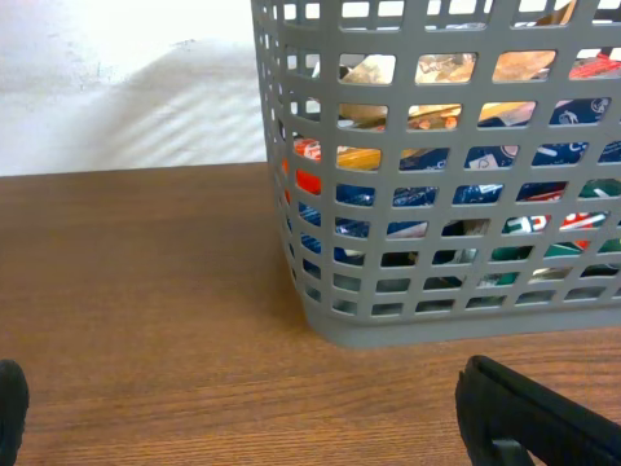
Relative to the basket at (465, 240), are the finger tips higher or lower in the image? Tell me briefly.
In the image, the finger tips appear lower than the basket at (465, 240).

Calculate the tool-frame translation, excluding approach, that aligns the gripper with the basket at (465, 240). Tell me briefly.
Move the gripper 123 mm right and 39 mm down.

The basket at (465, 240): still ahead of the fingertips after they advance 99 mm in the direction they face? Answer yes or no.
yes

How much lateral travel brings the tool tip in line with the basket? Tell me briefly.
For the basket: 123 mm right.

